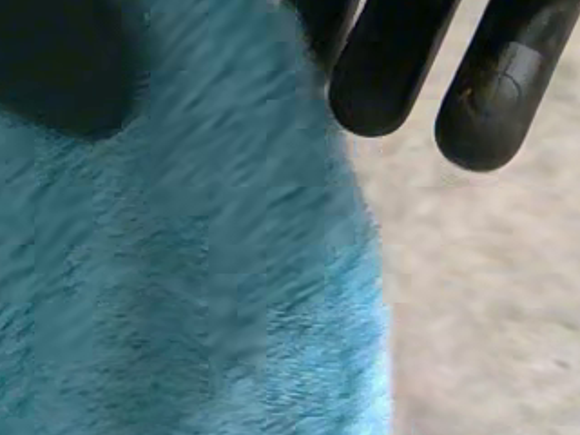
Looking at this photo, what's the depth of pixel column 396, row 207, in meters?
I'd estimate 0.549 m.
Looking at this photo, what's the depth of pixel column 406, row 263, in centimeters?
Around 54.9 cm.
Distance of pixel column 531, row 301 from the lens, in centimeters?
That's 52.5 cm.
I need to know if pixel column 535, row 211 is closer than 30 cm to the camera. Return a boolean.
False
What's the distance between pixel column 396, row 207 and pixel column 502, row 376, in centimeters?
It's about 14.3 cm.
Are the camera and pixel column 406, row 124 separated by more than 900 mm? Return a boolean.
False
